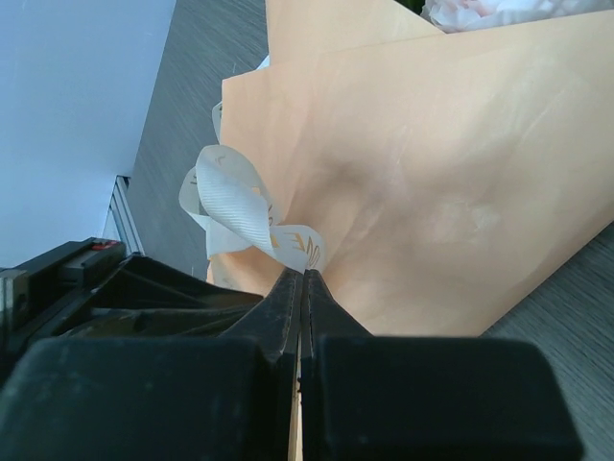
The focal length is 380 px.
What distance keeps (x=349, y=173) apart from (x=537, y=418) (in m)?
0.170

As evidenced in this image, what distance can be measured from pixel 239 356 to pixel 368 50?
0.176m

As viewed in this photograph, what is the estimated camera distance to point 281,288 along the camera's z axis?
11.5 cm

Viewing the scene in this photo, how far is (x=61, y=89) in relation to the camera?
60.2 centimetres

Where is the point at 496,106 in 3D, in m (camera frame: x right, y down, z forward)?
(0.071, -0.046, 0.140)

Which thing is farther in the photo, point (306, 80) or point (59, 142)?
point (59, 142)

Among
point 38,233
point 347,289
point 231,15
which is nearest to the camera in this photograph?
point 347,289

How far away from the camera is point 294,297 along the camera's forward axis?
0.350 feet

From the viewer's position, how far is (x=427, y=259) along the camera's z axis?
17.1 cm

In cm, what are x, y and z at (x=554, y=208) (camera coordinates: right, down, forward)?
(9.1, -0.8, 13.7)

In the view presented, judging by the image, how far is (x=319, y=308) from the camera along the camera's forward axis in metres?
0.097

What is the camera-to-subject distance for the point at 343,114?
0.627 ft

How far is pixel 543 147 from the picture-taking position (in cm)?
13.4

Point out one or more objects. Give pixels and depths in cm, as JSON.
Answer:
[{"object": "paper", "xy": [432, 173], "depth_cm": 16.4}]

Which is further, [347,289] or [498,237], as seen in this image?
[347,289]

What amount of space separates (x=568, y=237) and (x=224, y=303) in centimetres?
16.2

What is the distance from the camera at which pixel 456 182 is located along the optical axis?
158 mm

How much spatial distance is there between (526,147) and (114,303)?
0.615 feet
